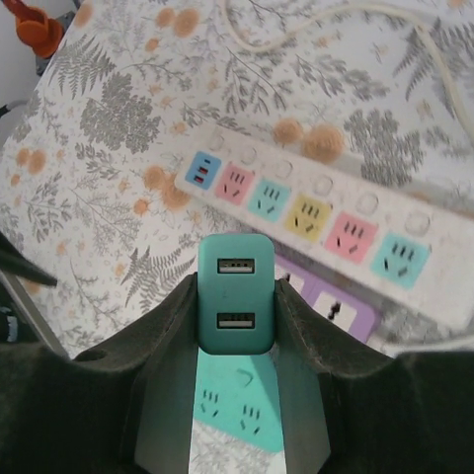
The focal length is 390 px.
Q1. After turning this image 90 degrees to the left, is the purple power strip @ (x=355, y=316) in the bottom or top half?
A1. top

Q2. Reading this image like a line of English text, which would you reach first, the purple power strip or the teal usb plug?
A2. the teal usb plug

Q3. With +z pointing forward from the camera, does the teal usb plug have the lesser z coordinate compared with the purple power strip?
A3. yes

